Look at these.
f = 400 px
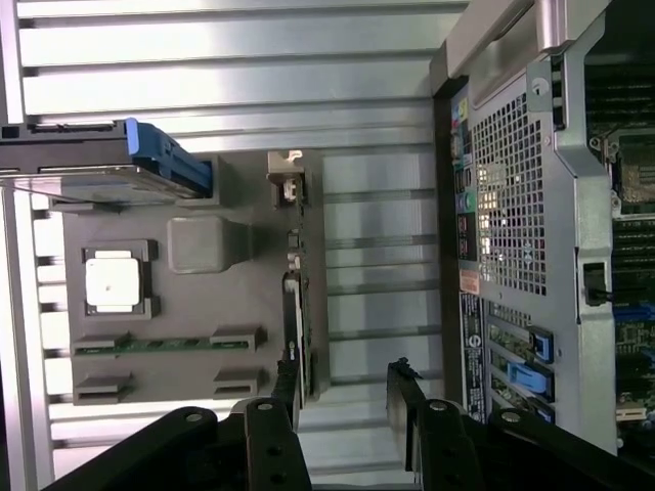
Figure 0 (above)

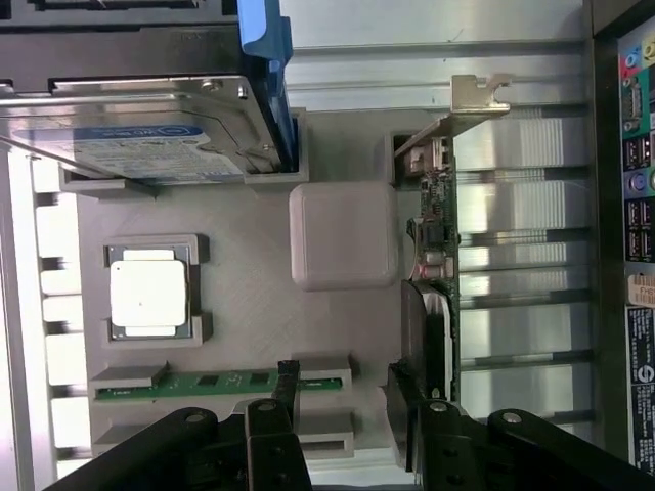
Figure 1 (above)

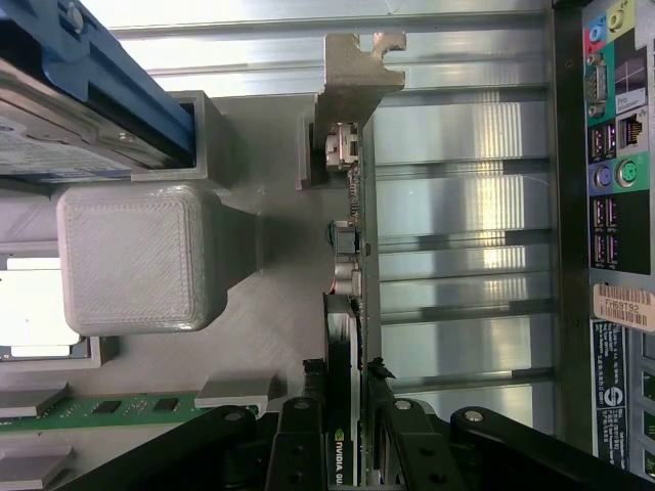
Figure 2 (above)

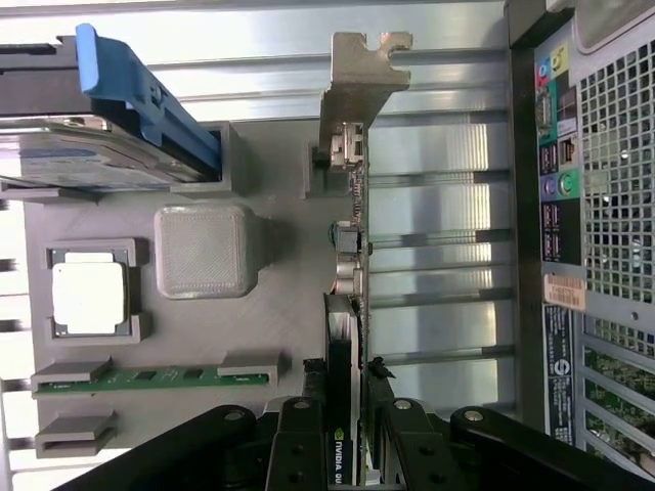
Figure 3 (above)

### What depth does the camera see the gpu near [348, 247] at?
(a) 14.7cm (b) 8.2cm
a

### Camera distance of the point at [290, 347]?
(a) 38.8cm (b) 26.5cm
b

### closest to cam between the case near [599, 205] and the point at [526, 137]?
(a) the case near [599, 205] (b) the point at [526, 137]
a

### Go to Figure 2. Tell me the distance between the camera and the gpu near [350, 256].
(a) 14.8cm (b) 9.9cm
a

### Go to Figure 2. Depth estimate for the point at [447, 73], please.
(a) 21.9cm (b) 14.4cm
a

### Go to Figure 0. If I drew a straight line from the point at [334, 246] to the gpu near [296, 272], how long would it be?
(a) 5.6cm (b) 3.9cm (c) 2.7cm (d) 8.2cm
d

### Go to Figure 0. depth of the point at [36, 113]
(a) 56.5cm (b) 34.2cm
b

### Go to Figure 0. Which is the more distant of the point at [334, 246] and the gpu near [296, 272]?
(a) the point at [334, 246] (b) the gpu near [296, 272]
a

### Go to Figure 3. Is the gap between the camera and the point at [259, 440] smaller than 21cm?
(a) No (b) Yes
b

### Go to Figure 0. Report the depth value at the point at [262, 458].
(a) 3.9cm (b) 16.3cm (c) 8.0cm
c

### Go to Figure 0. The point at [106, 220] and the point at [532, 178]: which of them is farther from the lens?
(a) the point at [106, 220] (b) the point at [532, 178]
a

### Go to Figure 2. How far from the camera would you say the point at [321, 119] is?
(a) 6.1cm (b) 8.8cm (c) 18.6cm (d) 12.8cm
d

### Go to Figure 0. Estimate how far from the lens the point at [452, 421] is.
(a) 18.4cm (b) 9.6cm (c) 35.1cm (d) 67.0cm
b

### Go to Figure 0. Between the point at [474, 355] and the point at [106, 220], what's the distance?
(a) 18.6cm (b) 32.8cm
b

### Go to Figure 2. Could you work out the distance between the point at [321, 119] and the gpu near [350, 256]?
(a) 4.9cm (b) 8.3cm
a

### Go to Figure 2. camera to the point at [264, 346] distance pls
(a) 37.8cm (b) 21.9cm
b

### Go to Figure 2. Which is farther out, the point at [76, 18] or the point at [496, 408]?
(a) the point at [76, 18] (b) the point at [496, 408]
b

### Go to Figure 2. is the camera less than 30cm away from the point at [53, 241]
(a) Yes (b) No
a

